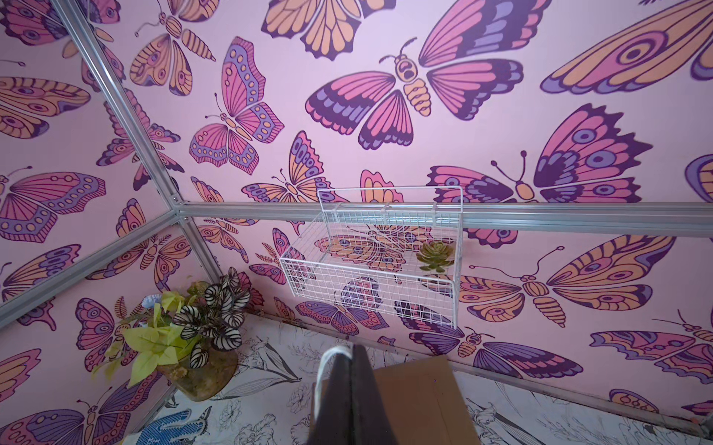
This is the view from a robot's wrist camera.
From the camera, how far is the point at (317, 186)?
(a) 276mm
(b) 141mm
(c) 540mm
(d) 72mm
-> c
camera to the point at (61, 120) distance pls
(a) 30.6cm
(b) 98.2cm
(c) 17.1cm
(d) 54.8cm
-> d
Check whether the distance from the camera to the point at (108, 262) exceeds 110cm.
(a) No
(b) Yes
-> a
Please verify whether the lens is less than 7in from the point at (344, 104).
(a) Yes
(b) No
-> b
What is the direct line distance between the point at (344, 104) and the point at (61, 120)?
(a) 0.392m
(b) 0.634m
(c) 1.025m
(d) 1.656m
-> b
